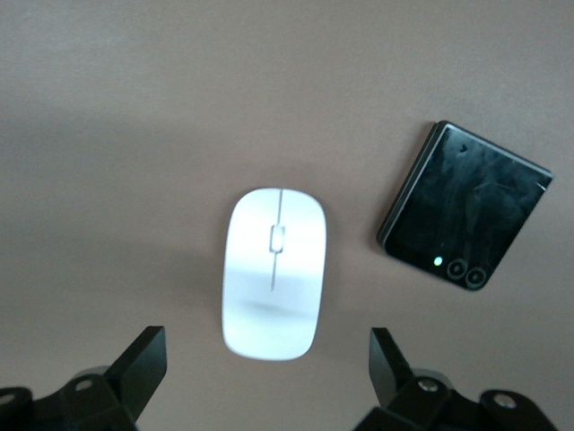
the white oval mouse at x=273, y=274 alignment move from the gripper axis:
1 millimetre to the right, 27 millimetres up
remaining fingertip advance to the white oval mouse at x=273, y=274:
38 millimetres
